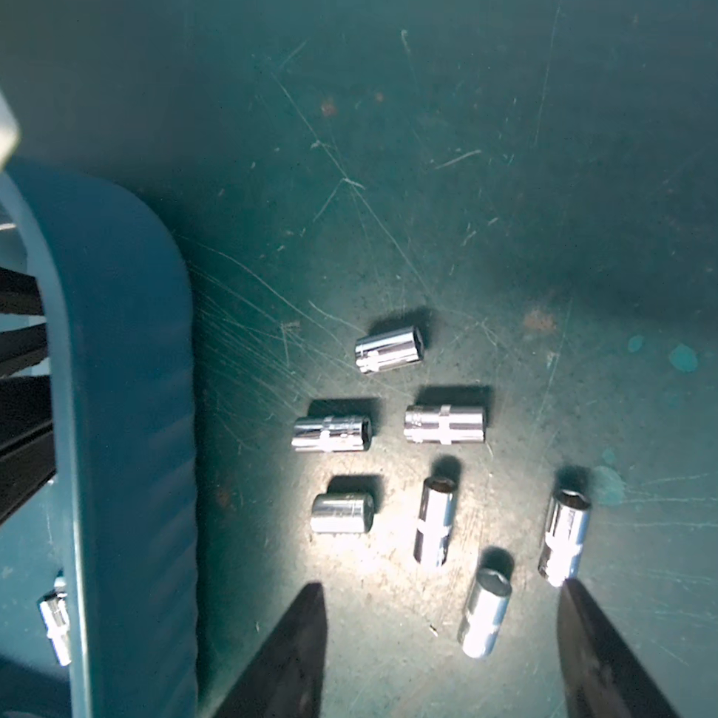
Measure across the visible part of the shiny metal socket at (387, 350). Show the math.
Physical size ≈ 2.3 cm
Edge pixels: (355, 358), (421, 342)
Size in pixels = √((421 - 355)² + (358 - 342)²) = 68 px
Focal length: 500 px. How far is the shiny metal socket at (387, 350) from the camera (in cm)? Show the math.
Depth = focal length × physical size / size in pixels = 500 × 2.3 / 68 = 16.9 cm
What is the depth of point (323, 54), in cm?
16.2
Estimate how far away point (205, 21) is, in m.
0.168
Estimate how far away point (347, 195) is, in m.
0.167
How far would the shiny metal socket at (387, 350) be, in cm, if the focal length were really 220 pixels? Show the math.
Depth = focal length × physical size / size in pixels = 220 × 2.3 / 68 = 7.4 cm
